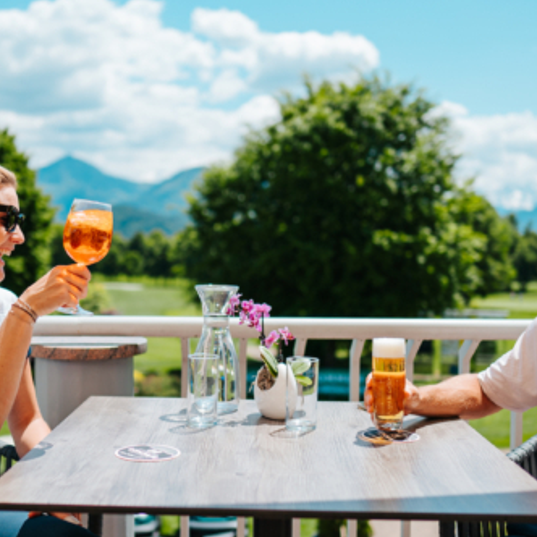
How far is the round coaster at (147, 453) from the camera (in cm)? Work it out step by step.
Endpoints: (114, 452), (181, 452)
Physical span ≈ 15.1 cm
Span in pixels = 181 - 114 = 67 px
Focal length ≈ 700 px
Distance from the camera = focal length * physical span / span in pixels = 700 * 15.1 / 67 = 157.8 cm
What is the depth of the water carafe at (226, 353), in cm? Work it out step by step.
Endpoints: (219, 284), (218, 414)
Physical span ≈ 34.5 cm
Span in pixels = sqrt((219 - 218)^2 + (414 - 284)^2) = 130 px
Distance from the camera = focal length * physical span / span in pixels = 700 * 34.5 / 130 = 185.8 cm
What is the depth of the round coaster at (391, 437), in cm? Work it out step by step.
Endpoints: (356, 434), (418, 440)
Physical span ≈ 15.7 cm
Span in pixels = sqrt((418 - 356)^2 + (440 - 434)^2) = 62 px
Distance from the camera = focal length * physical span / span in pixels = 700 * 15.7 / 62 = 177.3 cm
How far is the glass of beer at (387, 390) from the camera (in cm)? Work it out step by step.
Endpoints: (388, 337), (386, 431)
Physical span ≈ 23.3 cm
Span in pixels = sqrt((388 - 386)^2 + (431 - 337)^2) = 94 px
Distance from the camera = focal length * physical span / span in pixels = 700 * 23.3 / 94 = 173.5 cm
